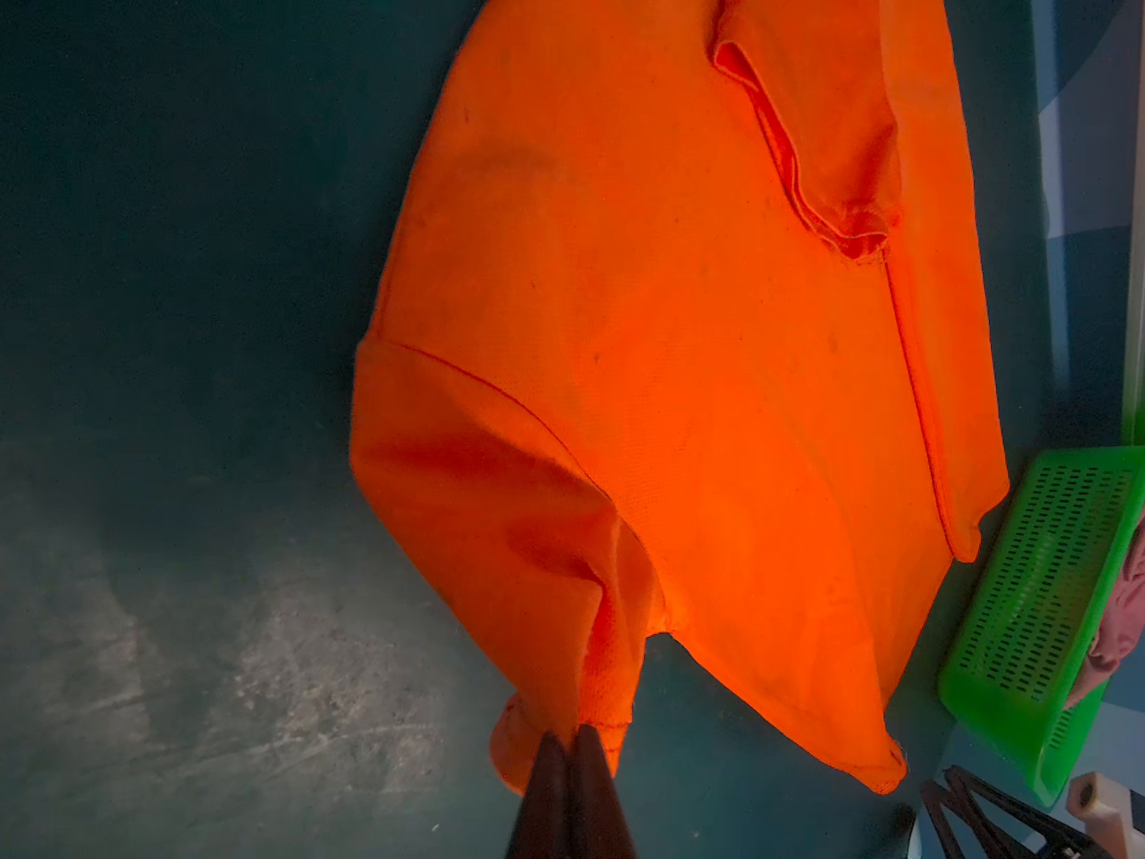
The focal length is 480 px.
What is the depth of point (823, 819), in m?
0.42
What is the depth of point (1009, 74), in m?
0.35
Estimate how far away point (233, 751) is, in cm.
14.4
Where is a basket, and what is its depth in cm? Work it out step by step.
Position in the image: (1022, 646)
Endpoints: (995, 747), (1123, 447)
Span in the image = √((1123 − 995)² + (747 − 447)²) = 326 px
True span ≈ 31.7 cm
Distance from the camera = focal length × true span / span in the image = 480 × 31.7 / 326 = 46.7 cm
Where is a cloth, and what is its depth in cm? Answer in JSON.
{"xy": [678, 427], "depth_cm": 21.8}
